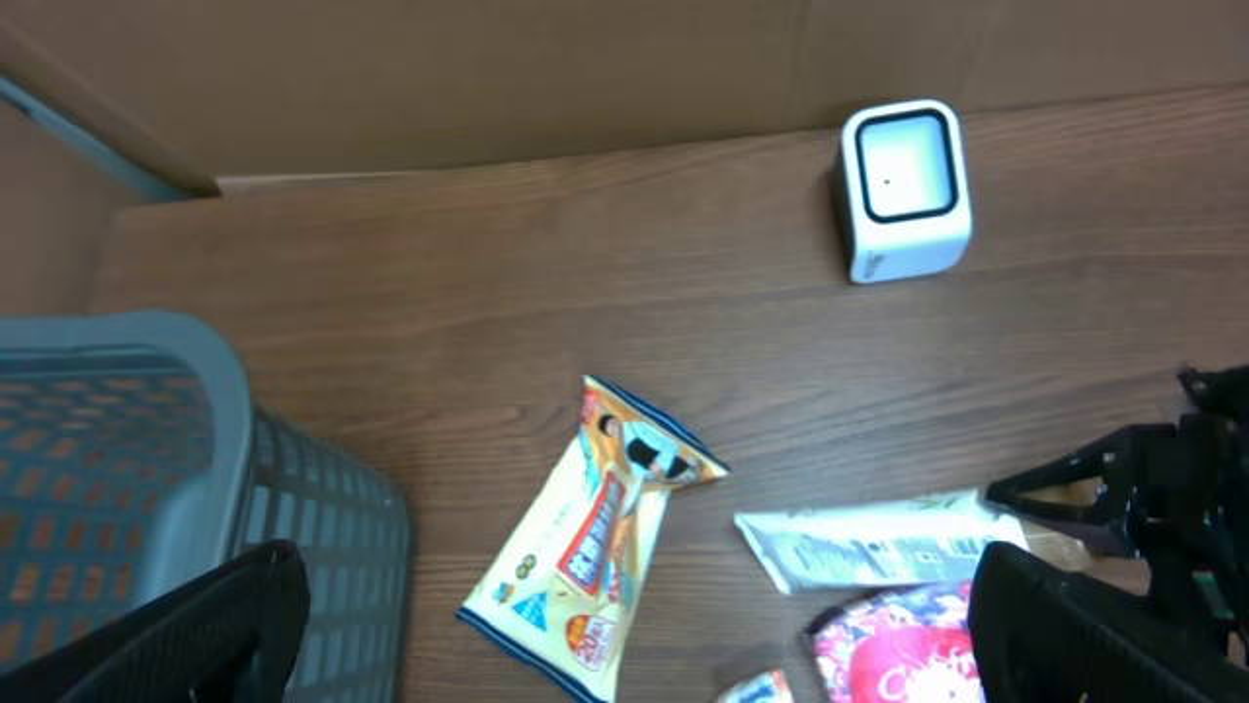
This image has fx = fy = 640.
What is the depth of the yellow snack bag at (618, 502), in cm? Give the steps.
Real size: about 21.0 cm
Endpoints: (531, 663), (667, 414)
Apparent size = sqrt((667 - 531)^2 + (663 - 414)^2) = 284 px
Depth = focal length * real size / apparent size = 640 * 21.0 / 284 = 47.3 cm
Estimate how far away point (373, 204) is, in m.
0.658
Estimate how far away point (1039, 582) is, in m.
0.076
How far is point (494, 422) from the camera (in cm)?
55.9
